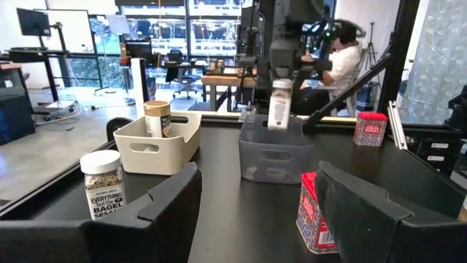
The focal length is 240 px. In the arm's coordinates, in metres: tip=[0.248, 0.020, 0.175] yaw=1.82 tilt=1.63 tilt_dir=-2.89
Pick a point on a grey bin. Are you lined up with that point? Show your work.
Grey bin: pixel (271, 153)
Going straight down, the gripper lands: below the image
Error right in the image ≈ 0.060 m
Error up in the image ≈ 0.339 m
Image right, in the arm's axes = (cos(yaw), sin(yaw)) = (cos(1.82), sin(1.82)) = (-0.247, 0.969)
Image up, in the arm's axes = (-sin(yaw), cos(yaw)) = (-0.969, -0.247)
Move = error right × image right + error up × image up = 0.060 × (-0.247, 0.969) + 0.339 × (-0.969, -0.247) = (-0.343, -0.026) m
Target = tip + move = (0.248, 0.020) + (-0.343, -0.026) = (-0.095, -0.006) m
Distance to move = √((-0.343)² + (-0.026)²) = 0.344 m
Lined up (within 0.02 m)? 0.344 ≥ 0.02, so no
